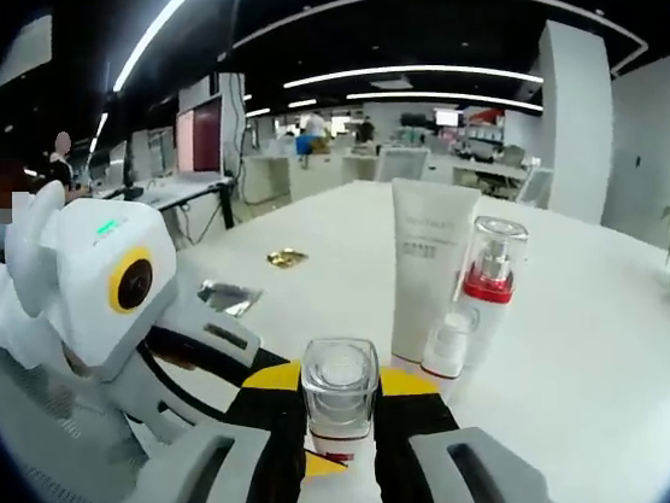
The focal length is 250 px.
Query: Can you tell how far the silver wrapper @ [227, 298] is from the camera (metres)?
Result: around 0.36 m
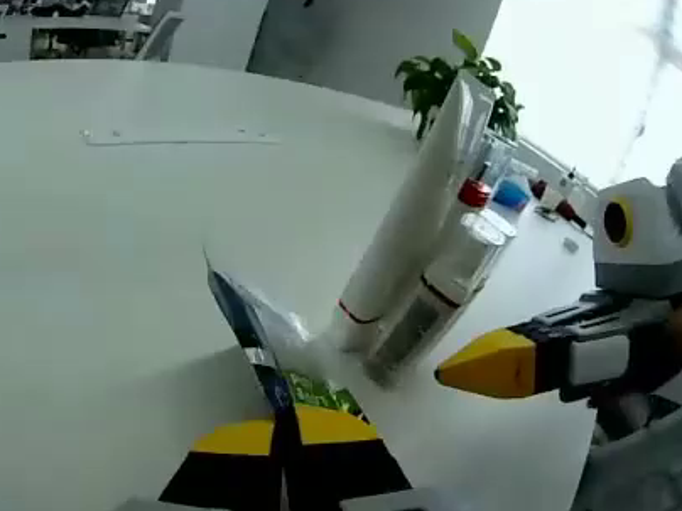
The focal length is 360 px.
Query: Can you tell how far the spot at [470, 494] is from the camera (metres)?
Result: around 0.18 m
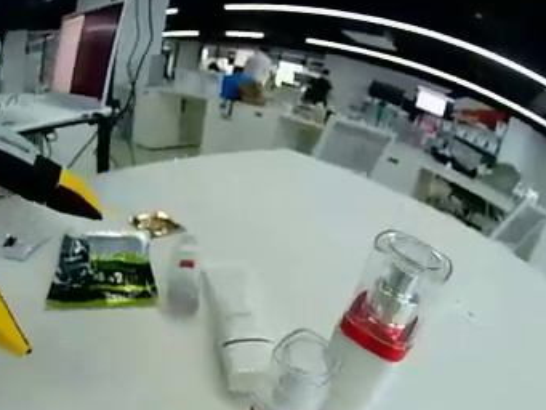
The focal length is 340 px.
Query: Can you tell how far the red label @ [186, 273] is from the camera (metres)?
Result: around 0.33 m
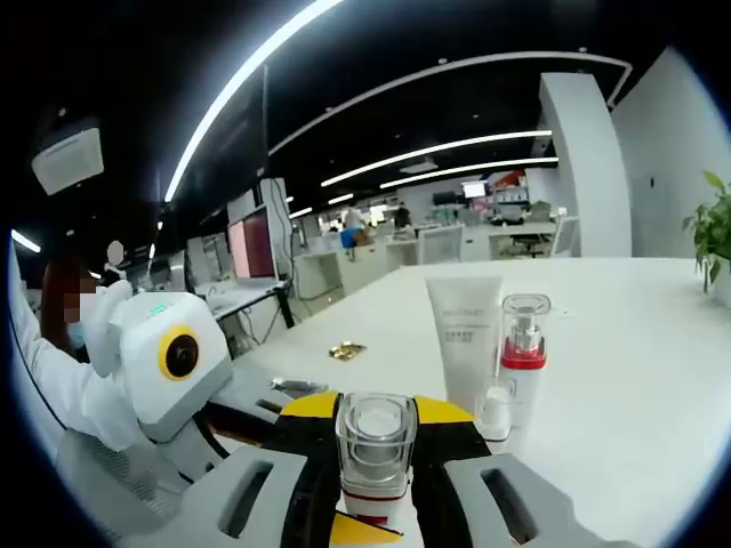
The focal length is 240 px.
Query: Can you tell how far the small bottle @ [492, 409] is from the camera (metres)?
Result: around 0.14 m
